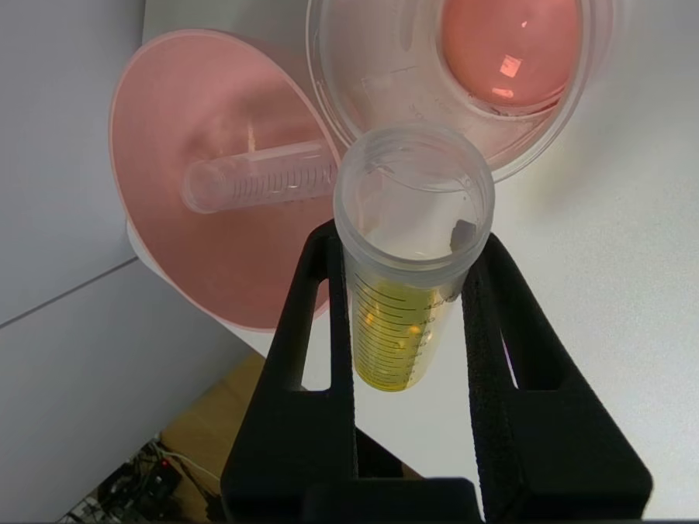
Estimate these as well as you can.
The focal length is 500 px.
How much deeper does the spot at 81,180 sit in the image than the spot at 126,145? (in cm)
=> 8.0cm
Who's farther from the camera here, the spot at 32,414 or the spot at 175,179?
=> the spot at 32,414
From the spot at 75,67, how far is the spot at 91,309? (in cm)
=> 21.6cm
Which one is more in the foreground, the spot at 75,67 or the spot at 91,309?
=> the spot at 75,67
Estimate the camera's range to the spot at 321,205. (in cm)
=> 29.7cm
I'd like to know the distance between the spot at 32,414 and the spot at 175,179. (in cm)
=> 28.8cm
